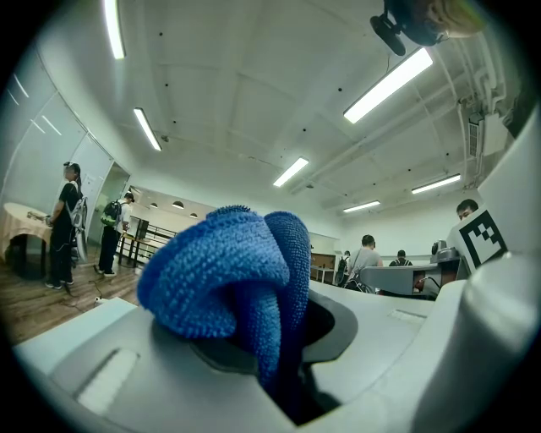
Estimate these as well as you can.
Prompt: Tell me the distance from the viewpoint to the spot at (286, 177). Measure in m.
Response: That's 2.6 metres.

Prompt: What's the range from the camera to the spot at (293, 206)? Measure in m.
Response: Close to 4.7 metres.

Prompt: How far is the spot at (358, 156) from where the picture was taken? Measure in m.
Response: Close to 2.3 metres.

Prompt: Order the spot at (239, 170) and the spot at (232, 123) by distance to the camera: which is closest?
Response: The spot at (232, 123) is closer.

